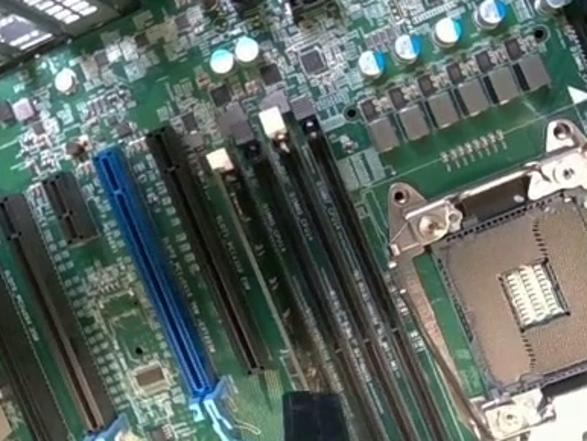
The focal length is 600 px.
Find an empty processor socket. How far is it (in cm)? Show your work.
Position in the image: (533, 292)
Edges: (502, 215), (565, 375)
Span in pixels = √((565 - 502)² + (375 - 215)²) = 172 px
Physical span ≈ 5.8 cm
Depth = focal length × physical span / span in pixels = 600 × 5.8 / 172 = 20.2 cm
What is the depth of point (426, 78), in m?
0.201
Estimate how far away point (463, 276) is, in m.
0.202
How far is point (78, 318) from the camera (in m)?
0.219
